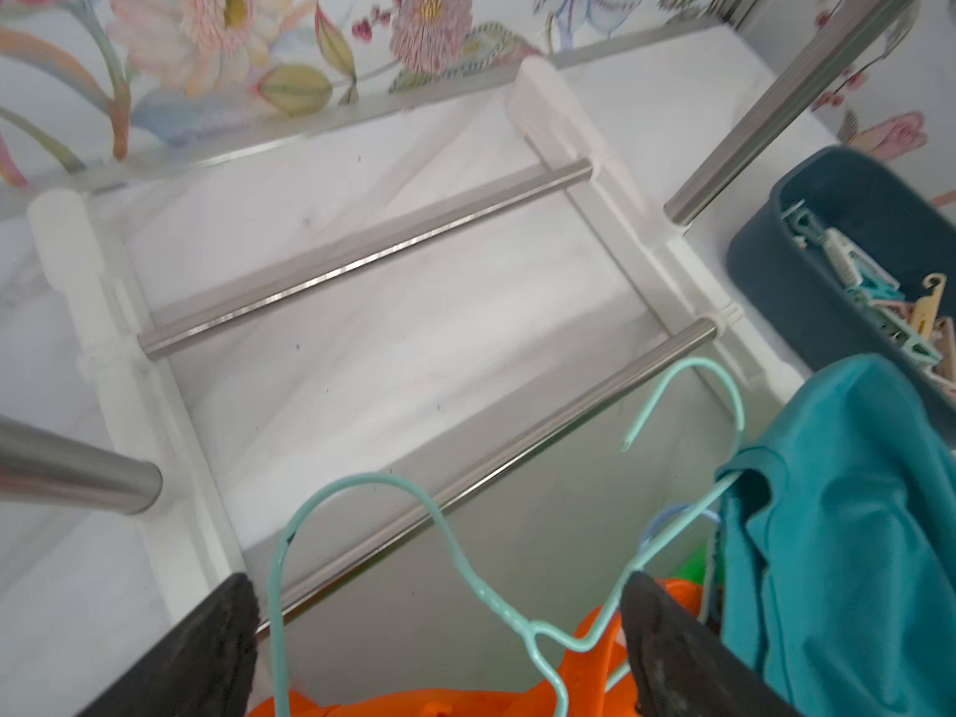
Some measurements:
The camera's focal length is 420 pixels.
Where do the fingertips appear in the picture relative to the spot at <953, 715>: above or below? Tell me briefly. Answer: In the picture, the fingertips are above the spot at <953, 715>.
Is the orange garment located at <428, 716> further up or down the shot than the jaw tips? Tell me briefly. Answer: The orange garment located at <428, 716> is further down in the shot.
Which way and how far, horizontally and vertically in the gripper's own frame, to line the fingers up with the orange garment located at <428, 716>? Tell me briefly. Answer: You'd move 0.4 centimeters left and 7.5 centimeters down.
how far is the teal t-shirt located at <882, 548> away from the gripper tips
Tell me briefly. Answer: roughly 19.8 centimeters
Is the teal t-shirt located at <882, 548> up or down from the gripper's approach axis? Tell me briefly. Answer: It's down.
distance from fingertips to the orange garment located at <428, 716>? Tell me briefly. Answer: Around 7.6 centimeters, I'd say.
